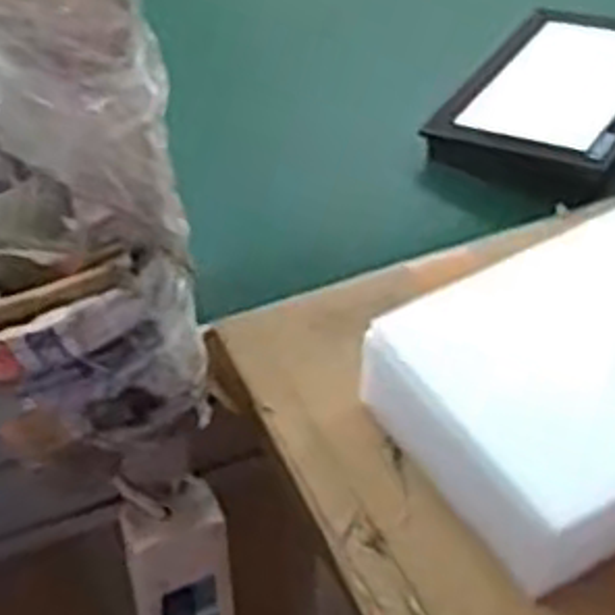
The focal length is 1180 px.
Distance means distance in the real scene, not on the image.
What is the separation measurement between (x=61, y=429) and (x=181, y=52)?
198.6 centimetres

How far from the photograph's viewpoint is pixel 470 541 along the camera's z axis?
1.858 feet

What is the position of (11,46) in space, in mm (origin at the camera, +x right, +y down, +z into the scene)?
(-124, -109, 484)

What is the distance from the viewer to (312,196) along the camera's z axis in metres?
2.545

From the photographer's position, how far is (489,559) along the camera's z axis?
0.558 m

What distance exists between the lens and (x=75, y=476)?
2.167ft

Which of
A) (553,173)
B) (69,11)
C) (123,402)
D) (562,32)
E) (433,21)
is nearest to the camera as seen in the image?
(69,11)

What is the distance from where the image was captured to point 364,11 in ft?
7.846

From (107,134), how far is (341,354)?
0.208 m

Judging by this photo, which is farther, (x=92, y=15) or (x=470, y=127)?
(x=470, y=127)

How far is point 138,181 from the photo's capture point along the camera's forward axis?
1.736 feet

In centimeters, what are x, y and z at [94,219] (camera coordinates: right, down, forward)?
(-10.0, -4.1, 54.6)

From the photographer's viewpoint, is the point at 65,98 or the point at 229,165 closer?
the point at 65,98

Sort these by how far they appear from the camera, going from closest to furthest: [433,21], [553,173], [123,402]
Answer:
1. [123,402]
2. [553,173]
3. [433,21]

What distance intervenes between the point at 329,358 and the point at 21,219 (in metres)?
0.187

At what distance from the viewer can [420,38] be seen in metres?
2.347

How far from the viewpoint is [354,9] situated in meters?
2.397

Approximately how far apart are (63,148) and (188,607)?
0.337 m

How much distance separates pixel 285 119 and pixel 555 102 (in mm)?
1722

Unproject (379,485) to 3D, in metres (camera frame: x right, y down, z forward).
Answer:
(0.035, 0.088, 0.590)

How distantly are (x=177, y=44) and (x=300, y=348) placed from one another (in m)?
1.922

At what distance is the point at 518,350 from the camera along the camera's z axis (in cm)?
58.7
